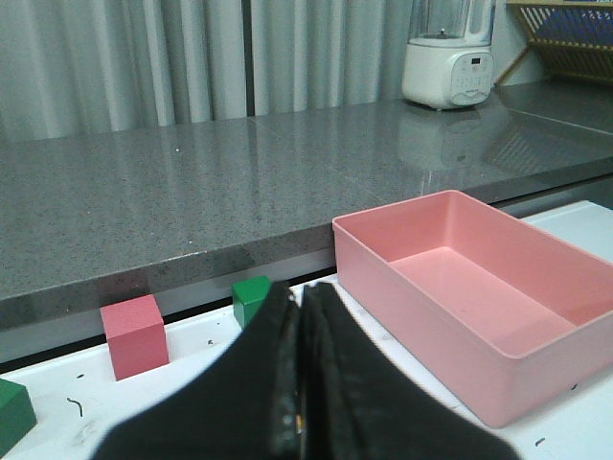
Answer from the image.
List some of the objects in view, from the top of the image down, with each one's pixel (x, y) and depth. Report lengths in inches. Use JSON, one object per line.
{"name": "dish rack", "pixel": [574, 39], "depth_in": 61.0}
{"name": "white blender", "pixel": [449, 59], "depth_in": 47.8}
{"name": "green block", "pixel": [248, 295], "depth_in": 23.2}
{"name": "pink plastic bin", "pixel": [509, 314], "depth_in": 24.9}
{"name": "red block", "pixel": [134, 329], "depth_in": 20.3}
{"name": "green block", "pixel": [17, 416], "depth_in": 17.8}

